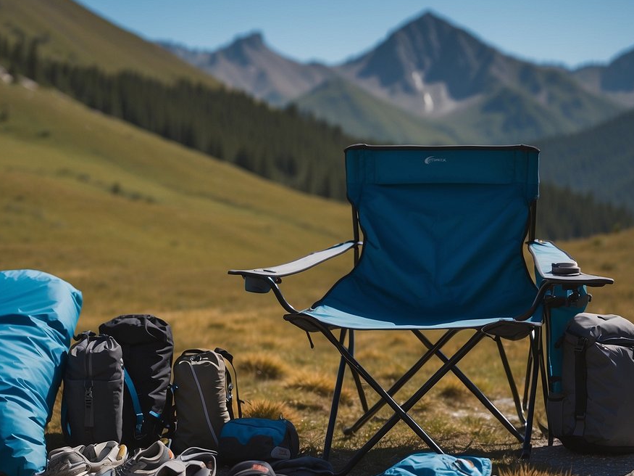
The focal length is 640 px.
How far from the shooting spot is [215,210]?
4684cm

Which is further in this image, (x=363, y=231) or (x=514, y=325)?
(x=363, y=231)

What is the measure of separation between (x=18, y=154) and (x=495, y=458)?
1982 inches

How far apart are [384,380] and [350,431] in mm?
1770

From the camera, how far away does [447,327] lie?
344 centimetres

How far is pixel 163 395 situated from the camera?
384 centimetres

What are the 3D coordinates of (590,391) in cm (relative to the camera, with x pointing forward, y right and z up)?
(355, 148, -83)

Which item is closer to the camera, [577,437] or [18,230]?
[577,437]

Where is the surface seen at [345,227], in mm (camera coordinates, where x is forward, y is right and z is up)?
(50522, 2234, 803)

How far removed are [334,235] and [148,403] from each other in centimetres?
4348

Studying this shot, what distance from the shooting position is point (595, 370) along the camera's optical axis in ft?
11.6

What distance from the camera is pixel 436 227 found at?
4.81 m

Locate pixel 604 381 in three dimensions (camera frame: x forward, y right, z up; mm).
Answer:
(3515, 1534, -767)

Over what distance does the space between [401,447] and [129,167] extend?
181ft

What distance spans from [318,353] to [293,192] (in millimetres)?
62577

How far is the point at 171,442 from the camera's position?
3742 mm

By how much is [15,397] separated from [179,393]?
0.90m

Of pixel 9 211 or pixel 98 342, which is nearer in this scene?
pixel 98 342

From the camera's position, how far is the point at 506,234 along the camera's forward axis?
183 inches

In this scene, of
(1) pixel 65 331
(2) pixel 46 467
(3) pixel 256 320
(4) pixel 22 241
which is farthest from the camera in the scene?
(4) pixel 22 241

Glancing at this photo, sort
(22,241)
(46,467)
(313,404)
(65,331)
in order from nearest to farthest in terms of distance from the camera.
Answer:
(46,467), (65,331), (313,404), (22,241)

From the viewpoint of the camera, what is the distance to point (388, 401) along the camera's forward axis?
3.45 meters

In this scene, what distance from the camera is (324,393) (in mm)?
5151
